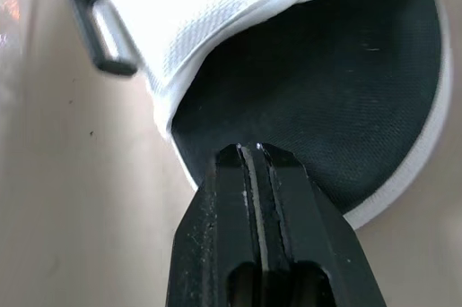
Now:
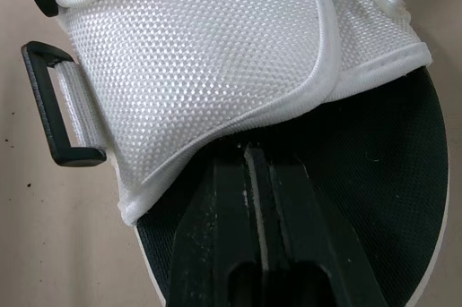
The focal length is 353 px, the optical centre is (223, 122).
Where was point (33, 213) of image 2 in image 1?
[88, 135]
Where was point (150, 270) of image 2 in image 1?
[178, 155]
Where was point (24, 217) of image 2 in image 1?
[81, 139]
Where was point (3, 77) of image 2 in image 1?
[58, 41]
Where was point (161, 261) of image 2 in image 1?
[186, 145]
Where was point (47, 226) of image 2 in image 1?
[99, 142]
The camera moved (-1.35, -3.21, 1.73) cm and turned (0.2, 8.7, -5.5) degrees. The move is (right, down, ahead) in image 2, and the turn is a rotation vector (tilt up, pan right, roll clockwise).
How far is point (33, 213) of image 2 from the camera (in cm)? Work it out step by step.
Same point in image 1: (88, 135)
Lens distortion: small
With the camera's turn undone = (88, 135) rotated by (-0.2, -8.7, 5.5) degrees = (22, 121)
Shift in y = 121 − 213 = -92 px
Pixels from centre = 121 − 122 = -1 px
Depth = (focal length × move down − pixels from centre × move ahead) ÷ shift = (353 × (-3.21) − (-1) × 1.73) ÷ (-92) = (-1133.13 − (-1.73)) ÷ (-92) = -1131.4 ÷ (-92) = 12.3 cm
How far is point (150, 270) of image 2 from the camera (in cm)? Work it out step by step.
Same point in image 1: (178, 155)
Lens distortion: small
With the camera's turn undone = (178, 155) rotated by (-0.2, -8.7, 5.5) degrees = (119, 150)
Shift in y = 150 − 270 = -120 px
Pixels from centre = 150 − 122 = 28 px
Depth = (focal length × move down − pixels from centre × move ahead) ÷ shift = (353 × (-3.21) − 28 × 1.73) ÷ (-120) = (-1133.13 − 48.44) ÷ (-120) = -1181.57 ÷ (-120) = 9.8 cm
